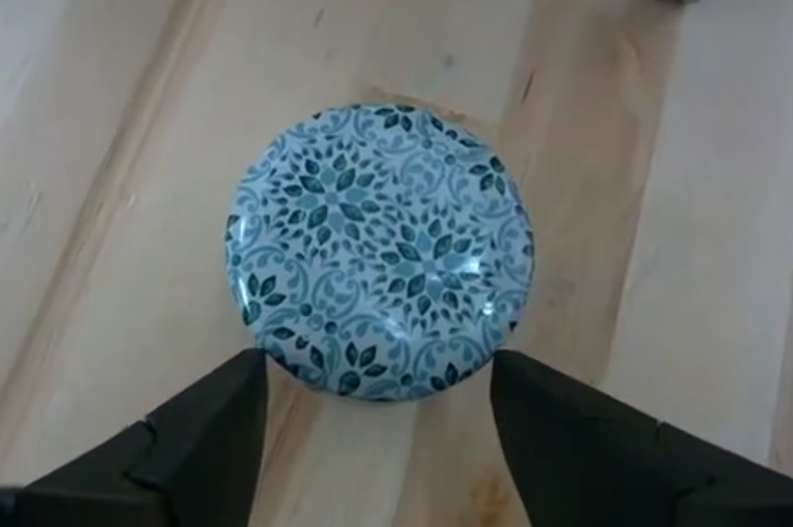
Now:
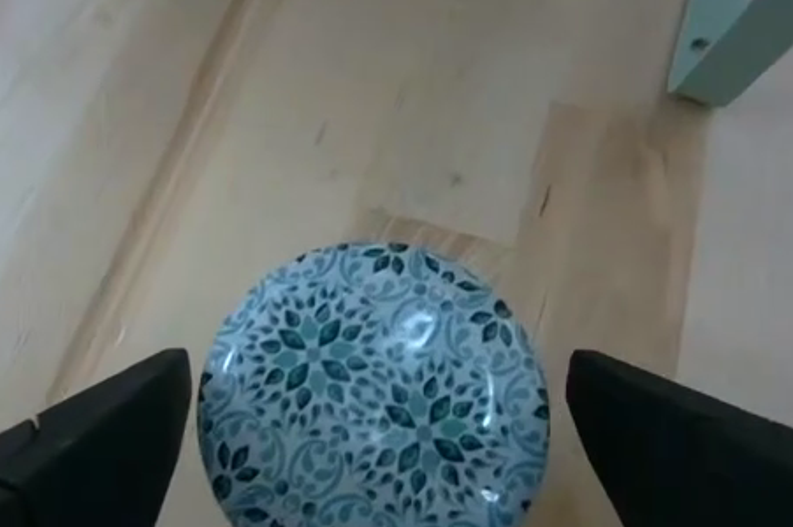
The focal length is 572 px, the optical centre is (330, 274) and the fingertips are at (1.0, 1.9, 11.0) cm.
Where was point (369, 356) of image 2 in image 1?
[381, 201]
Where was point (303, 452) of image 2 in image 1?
[324, 280]
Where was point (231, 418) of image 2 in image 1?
[258, 253]
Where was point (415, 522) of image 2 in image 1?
[421, 337]
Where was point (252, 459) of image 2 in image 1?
[279, 286]
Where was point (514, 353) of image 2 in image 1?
[507, 201]
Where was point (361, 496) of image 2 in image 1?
[375, 316]
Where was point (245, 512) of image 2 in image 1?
[273, 331]
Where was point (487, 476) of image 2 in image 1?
[482, 301]
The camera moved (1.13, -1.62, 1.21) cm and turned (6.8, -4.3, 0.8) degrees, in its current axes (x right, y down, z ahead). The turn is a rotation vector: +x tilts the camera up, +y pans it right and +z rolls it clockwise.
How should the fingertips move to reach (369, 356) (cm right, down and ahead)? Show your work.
Match in image 1: (381, 201)
Lens distortion: small
With the camera's turn undone = (381, 201) rotated by (-6.8, 4.3, -0.8) degrees = (424, 268)
Disparity in y = 268 - 356 = -88 px
Pixels from centre = 268 - 274 = -6 px
Depth = (focal length * move down - pixels from centre * move ahead) / disparity = (572 * (-1.62) - (-6) * 1.21) / (-88) = (-926.64 - (-7.26)) / (-88) = -919.38 / (-88) = 10.4 cm
Right of the camera = (x - centre x) * depth / focal length = (369 - 330) * 10.4 / 572 = 0.7 cm
Down from the camera = (y - centre y) * depth / focal length = (356 - 274) * 10.4 / 572 = 1.5 cm
From the fingertips = (right, down, depth) - fingertips = (0.7, 1.5, 10.4) - (1.0, 1.9, 11.0) = (-0.3, -0.4, -0.6) cm
Between the fingers? yes
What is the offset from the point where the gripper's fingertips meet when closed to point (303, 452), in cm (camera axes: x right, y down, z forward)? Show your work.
Match in image 1: (324, 280)
Lens distortion: small
With the camera's turn undone = (324, 280) rotated by (-6.8, 4.3, -0.8) degrees = (368, 348)
Disparity in y = 348 - 452 = -104 px
Pixels from centre = 348 - 274 = 74 px
Depth = (focal length * move down - pixels from centre * move ahead) / disparity = (572 * (-1.62) - 74 * 1.21) / (-104) = (-926.64 - 89.54) / (-104) = -1016.18 / (-104) = 9.8 cm
Right of the camera = (x - centre x) * depth / focal length = (303 - 330) * 9.8 / 572 = -0.5 cm
Down from the camera = (y - centre y) * depth / focal length = (452 - 274) * 9.8 / 572 = 3.0 cm
From the fingertips = (right, down, depth) - fingertips = (-0.5, 3.0, 9.8) - (1.0, 1.9, 11.0) = (-1.5, 1.1, -1.2) cm
Between the fingers? yes
